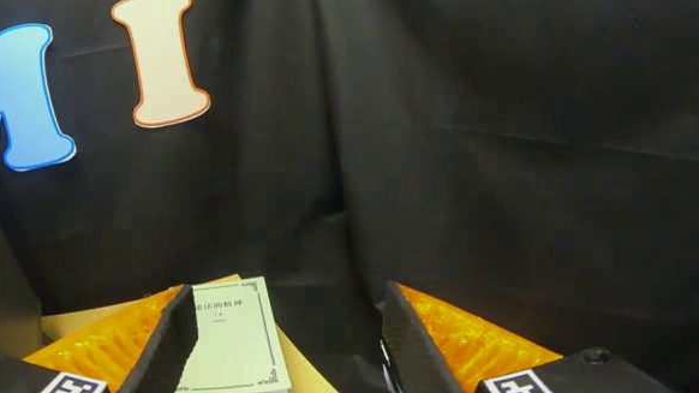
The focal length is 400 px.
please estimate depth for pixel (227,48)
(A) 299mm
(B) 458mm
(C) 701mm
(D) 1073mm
C

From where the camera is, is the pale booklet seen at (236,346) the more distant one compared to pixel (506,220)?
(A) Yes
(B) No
B

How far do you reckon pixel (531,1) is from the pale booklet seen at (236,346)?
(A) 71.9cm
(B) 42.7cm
A

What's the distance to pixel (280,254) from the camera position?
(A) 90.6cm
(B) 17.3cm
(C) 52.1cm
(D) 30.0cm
A

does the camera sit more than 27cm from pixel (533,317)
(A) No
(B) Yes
B

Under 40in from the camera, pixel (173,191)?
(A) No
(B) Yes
B

